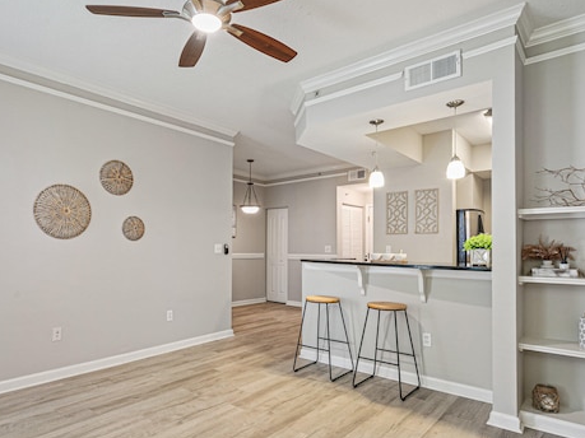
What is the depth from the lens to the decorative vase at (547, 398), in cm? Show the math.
Edge pixels: (545, 384), (545, 412)
Real size across the line of sight ~ 19.8 cm
Size in pixels = 412 - 384 = 28 px
Focal length ~ 370 px
Distance from the camera = focal length * real size / size in pixels = 370 * 19.8 / 28 = 261.6 cm
